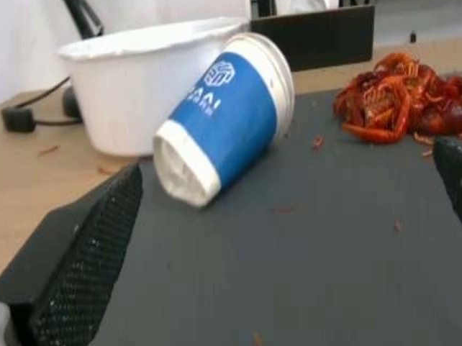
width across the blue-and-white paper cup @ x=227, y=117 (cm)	8
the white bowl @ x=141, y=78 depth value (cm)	34
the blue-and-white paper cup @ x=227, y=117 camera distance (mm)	295
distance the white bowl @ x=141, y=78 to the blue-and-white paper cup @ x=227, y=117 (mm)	103
